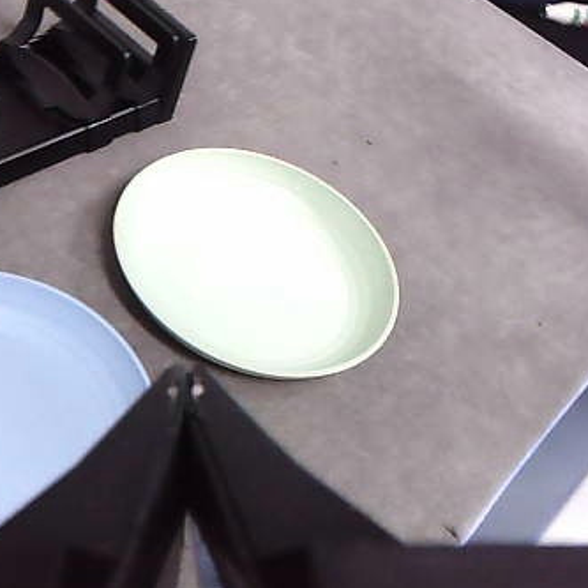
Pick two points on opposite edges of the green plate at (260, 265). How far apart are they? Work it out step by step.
Physical size ≈ 20.3 cm
Opposite edges: (120, 196), (389, 331)
Apparent size = √((389 - 120)² + (331 - 196)²) = 301 px
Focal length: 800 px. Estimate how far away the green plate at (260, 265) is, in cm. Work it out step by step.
Distance = focal length × physical size / apparent size = 800 × 20.3 / 301 = 54.0 cm
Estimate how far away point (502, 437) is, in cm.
51.5
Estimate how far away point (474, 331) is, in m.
0.57
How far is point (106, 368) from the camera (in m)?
0.46
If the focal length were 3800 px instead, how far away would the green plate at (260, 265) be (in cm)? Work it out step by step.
Distance = focal length × physical size / apparent size = 3800 × 20.3 / 301 = 256.3 cm
